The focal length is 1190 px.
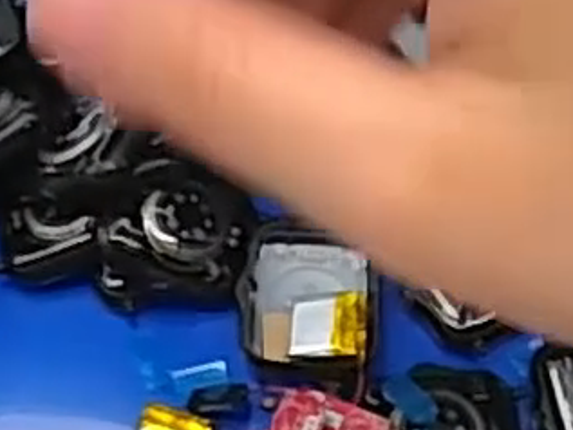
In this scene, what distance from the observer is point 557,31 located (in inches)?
4.69

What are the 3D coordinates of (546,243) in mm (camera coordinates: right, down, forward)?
(28, 3, 127)

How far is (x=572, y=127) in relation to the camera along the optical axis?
0.122 m

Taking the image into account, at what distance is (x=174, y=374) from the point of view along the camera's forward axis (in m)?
0.317

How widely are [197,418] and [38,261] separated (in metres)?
0.063

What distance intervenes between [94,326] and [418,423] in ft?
0.300

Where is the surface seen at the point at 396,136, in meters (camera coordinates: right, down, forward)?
(0.012, -0.009, 0.129)

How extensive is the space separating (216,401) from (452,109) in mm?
192

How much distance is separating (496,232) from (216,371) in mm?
197

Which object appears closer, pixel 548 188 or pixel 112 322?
pixel 548 188

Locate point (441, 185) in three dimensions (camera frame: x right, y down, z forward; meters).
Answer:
(0.017, -0.003, 0.127)

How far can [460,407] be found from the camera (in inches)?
11.83

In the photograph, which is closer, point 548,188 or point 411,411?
point 548,188

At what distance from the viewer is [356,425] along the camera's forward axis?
29.6cm

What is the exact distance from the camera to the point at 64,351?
0.324 m

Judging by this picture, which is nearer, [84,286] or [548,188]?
[548,188]

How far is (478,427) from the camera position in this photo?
29.9 centimetres

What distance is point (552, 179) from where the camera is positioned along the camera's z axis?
4.88 inches

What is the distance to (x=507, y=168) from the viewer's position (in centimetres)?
12.5

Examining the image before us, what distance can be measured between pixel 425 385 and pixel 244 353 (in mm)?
48
